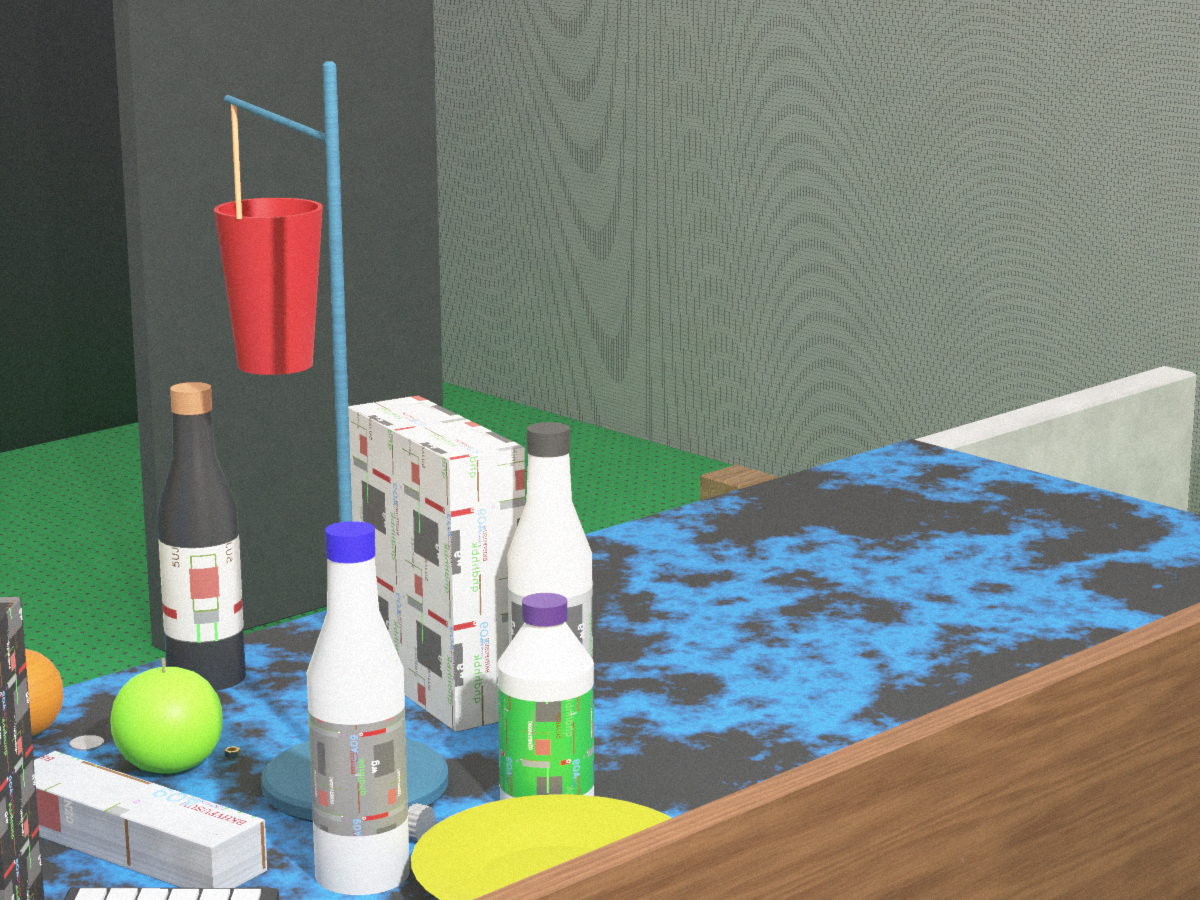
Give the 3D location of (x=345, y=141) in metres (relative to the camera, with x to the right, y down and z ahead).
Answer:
(-0.445, -0.539, 4.250)

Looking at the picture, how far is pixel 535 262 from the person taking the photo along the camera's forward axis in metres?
5.64

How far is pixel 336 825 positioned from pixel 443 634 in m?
0.27

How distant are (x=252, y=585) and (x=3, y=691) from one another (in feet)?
9.53

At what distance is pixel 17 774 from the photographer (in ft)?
4.76

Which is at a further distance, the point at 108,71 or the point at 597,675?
the point at 108,71

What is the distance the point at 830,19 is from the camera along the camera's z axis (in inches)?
190.17

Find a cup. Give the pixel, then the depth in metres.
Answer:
(271, 281), 1.675 metres

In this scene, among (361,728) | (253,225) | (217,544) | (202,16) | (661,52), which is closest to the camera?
(361,728)

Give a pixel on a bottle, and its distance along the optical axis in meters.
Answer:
(545, 705), 1.595 meters

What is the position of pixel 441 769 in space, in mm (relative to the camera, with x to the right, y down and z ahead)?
(-109, 219, 1669)

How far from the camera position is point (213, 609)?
1.83 metres

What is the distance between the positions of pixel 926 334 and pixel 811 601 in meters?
2.84

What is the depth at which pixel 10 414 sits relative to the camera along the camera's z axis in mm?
5403

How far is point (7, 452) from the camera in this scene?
212.95 inches

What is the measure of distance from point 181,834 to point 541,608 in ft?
0.89

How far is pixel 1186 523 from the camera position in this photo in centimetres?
222.2

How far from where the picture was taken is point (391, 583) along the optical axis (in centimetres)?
182.3

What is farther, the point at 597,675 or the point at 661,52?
the point at 661,52
